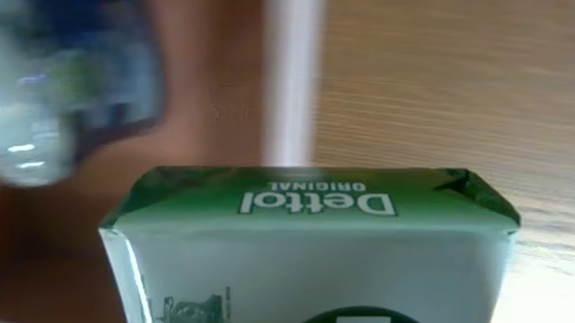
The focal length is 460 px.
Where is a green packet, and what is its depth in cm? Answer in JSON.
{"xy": [309, 277], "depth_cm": 5.9}
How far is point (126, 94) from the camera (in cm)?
21.1
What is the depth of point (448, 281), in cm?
6.0
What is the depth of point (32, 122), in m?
0.16
